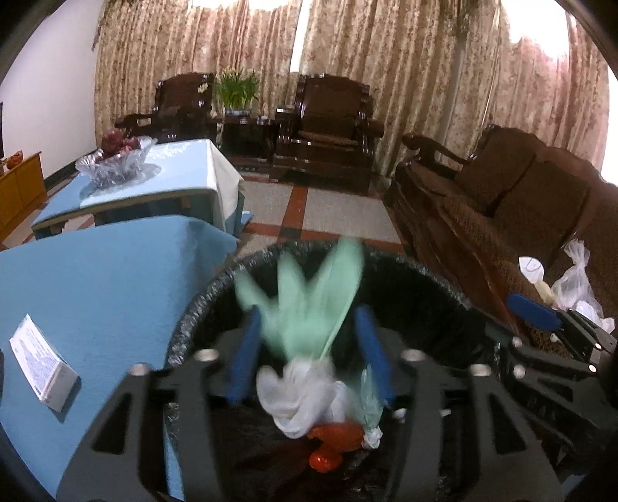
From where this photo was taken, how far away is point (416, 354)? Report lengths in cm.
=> 7.3 cm
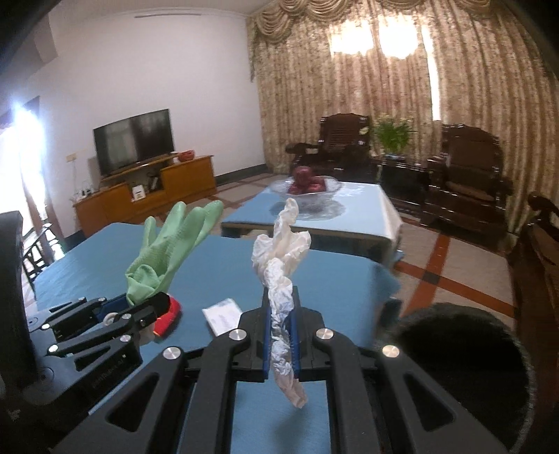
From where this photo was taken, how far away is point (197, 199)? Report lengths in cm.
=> 291.1 cm
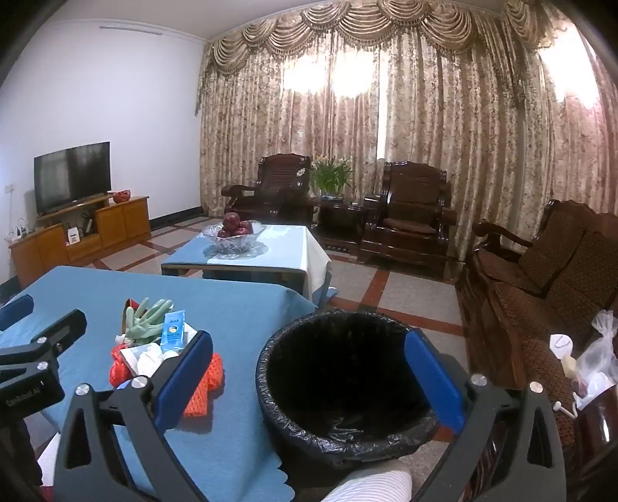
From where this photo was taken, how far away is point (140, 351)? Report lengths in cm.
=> 32.2 cm
